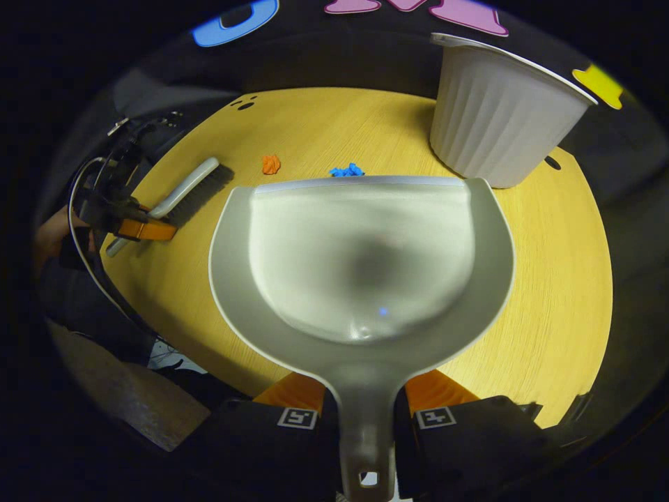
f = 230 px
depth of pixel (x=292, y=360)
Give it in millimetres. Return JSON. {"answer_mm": 111}
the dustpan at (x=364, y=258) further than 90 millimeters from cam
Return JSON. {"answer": true}
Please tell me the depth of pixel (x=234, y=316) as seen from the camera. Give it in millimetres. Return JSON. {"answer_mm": 121}
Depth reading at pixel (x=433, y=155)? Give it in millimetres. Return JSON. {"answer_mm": 324}
